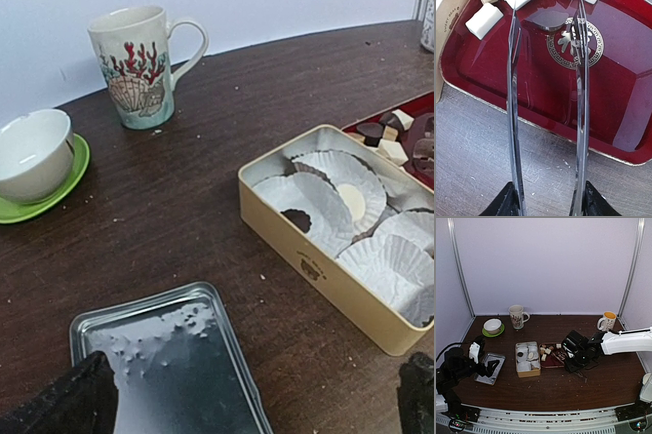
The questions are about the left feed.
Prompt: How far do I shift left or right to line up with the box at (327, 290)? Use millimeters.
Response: Right 52 millimeters

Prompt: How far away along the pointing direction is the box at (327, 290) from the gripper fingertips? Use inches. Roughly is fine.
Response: Around 5 inches

